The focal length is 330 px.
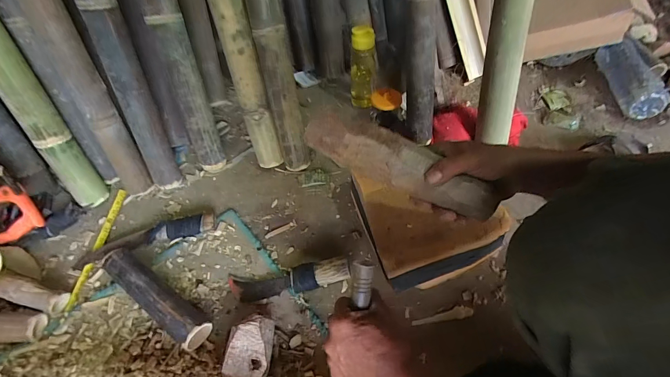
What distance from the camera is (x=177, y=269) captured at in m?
0.669

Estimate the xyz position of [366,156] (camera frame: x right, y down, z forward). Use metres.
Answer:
(0.039, -0.040, 0.404)

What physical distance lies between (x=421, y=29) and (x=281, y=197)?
18.31 inches

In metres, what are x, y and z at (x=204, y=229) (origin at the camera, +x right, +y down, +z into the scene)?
(-0.283, 0.088, 0.706)

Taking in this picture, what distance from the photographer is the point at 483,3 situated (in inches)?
35.00

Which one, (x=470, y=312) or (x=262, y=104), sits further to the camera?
(x=262, y=104)

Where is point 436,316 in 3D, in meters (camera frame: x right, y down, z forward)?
(0.178, 0.226, 0.575)

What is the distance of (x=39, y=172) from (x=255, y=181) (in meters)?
0.501

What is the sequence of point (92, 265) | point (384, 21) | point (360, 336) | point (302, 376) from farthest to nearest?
point (384, 21) > point (92, 265) > point (302, 376) > point (360, 336)

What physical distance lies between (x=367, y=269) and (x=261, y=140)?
46.5 centimetres

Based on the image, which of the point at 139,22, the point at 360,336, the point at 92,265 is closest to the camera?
the point at 360,336

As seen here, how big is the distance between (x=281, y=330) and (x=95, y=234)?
49.2cm

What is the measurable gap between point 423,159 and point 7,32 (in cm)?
77.5

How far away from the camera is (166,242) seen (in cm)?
70.4

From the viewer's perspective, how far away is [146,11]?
1.998ft

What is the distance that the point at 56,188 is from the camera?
2.654 feet

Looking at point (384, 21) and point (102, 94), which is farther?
point (384, 21)

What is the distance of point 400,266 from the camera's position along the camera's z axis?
536 mm

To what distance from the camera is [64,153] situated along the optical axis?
691 millimetres

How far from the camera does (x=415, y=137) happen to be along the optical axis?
0.781 m

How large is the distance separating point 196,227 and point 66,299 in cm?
26.0

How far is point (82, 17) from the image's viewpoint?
1.927ft
